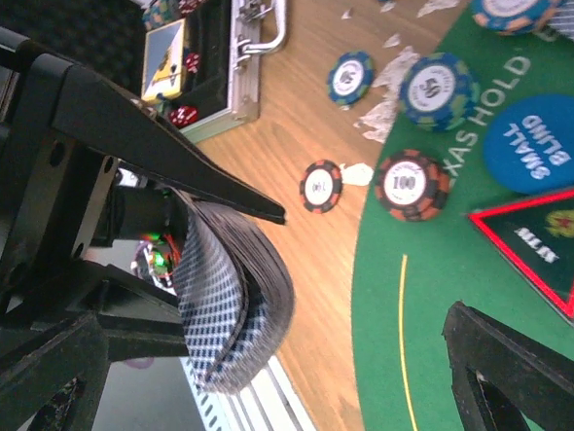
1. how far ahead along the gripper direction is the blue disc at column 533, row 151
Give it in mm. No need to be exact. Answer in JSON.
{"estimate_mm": 101}
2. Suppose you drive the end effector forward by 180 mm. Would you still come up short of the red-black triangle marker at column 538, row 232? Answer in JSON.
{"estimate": false}
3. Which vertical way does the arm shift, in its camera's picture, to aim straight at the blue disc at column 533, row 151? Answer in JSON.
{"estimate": "up"}
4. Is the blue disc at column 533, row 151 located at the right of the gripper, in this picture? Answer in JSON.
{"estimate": true}
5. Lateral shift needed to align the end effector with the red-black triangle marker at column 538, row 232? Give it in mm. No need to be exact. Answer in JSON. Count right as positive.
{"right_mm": 119}
